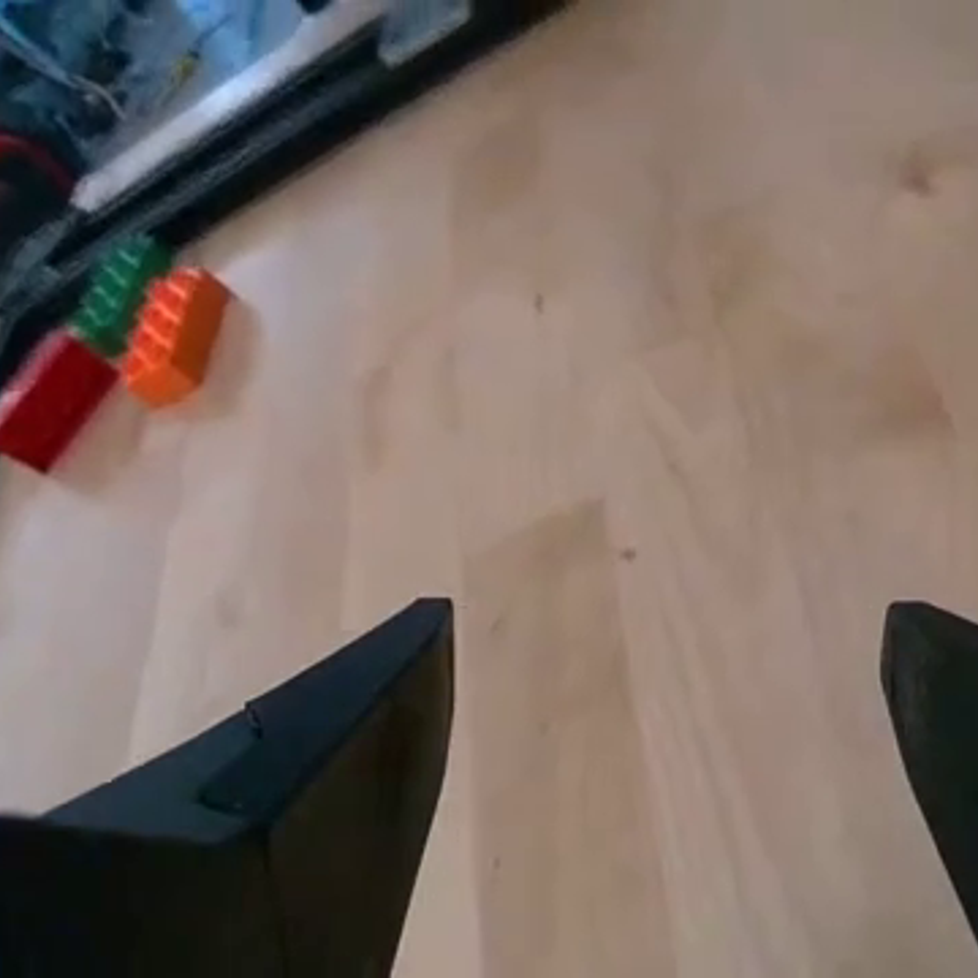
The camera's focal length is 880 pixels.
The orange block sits 14.0 in from the gripper's fingertips.
